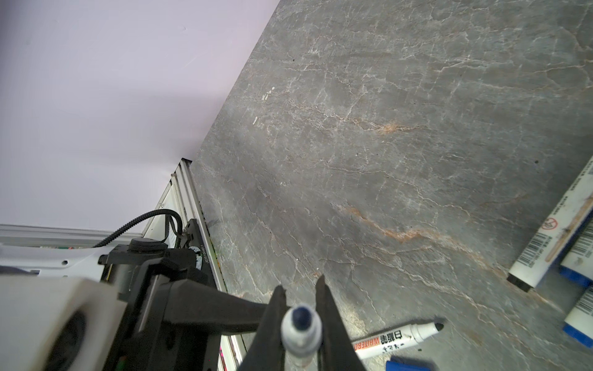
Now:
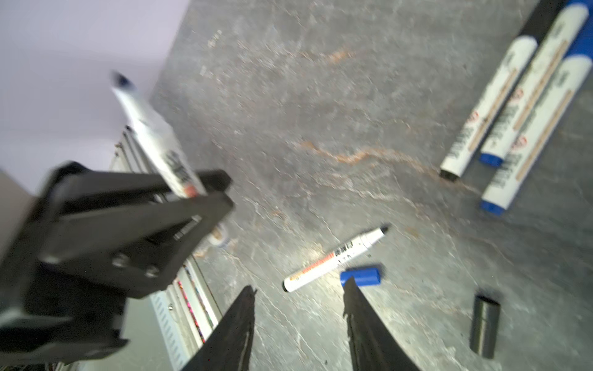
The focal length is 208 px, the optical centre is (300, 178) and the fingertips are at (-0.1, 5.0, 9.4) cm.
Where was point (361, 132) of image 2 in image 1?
[412, 209]
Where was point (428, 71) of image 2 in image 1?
[491, 159]
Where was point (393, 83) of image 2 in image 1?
[449, 165]
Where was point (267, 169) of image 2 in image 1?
[310, 227]
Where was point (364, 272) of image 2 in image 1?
[414, 369]
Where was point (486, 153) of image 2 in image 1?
[570, 268]
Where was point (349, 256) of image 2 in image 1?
[396, 346]
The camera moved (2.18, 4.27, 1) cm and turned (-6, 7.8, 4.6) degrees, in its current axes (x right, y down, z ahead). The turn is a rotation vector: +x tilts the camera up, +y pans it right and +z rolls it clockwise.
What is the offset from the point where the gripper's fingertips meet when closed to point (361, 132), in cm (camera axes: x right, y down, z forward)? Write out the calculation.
Match in image 1: (412, 209)
Lens distortion: small, but non-square pixels can throw off triangulation
Estimated depth ≈ 21.2 cm
Right of the camera ≈ 6.2 cm
Down from the camera ≈ -4.4 cm
Offset = (right, down, depth) − fingertips = (6.2, -4.4, 21.2) − (-0.1, 5.0, 9.4) = (6.3, -9.4, 11.8) cm
If I closed now, would that point be between the fingertips? no
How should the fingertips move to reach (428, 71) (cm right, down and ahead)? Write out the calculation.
Match in image 1: (491, 159)
Lens distortion: small, but non-square pixels can throw off triangulation
Estimated depth ≈ 18.5 cm
Right of the camera ≈ 11.4 cm
Down from the camera ≈ -8.9 cm
Offset = (right, down, depth) − fingertips = (11.4, -8.9, 18.5) − (-0.1, 5.0, 9.4) = (11.5, -13.9, 9.1) cm
If I closed now, would that point be between the fingertips? no
